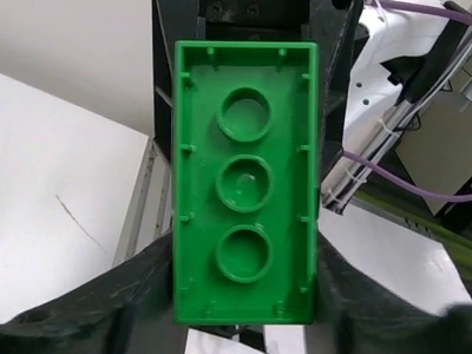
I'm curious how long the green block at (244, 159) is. 6.4 centimetres.
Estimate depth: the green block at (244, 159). 10.7 centimetres.
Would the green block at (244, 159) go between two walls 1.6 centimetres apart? No.
